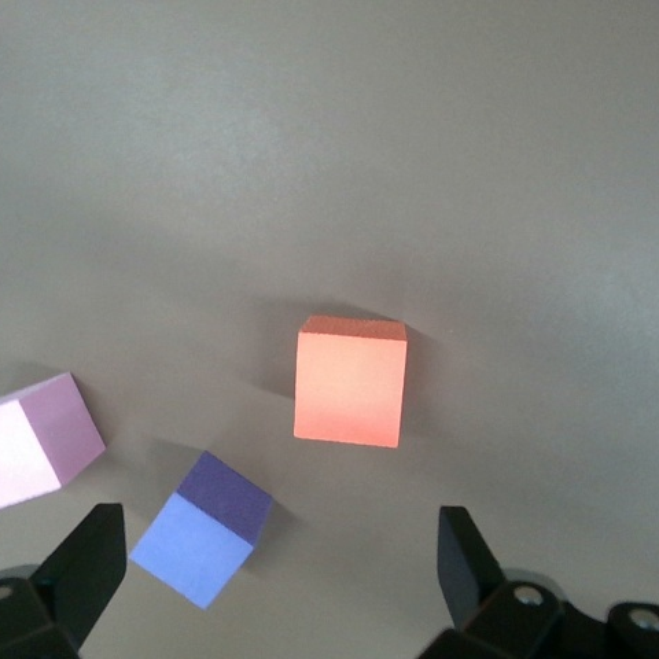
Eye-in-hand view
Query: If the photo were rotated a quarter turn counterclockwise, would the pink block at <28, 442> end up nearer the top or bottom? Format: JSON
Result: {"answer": "bottom"}
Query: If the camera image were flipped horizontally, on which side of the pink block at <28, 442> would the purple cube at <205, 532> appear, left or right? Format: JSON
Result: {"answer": "left"}
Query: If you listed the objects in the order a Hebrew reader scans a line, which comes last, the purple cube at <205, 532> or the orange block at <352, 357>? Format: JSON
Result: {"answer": "the purple cube"}
